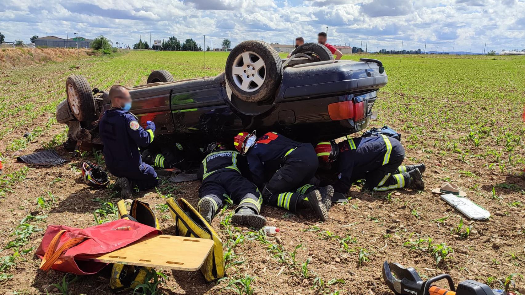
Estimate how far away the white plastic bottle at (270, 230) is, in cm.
348.6
